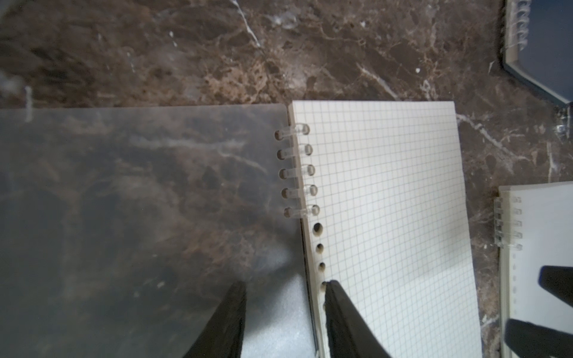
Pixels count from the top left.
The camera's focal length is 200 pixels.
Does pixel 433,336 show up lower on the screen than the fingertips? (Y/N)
Y.

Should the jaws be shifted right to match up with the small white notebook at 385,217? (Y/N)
Y

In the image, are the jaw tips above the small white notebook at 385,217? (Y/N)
N.

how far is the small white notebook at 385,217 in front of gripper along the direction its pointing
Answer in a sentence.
The forward offset of the small white notebook at 385,217 from the gripper's fingertips along the tool axis is 4.4 cm.

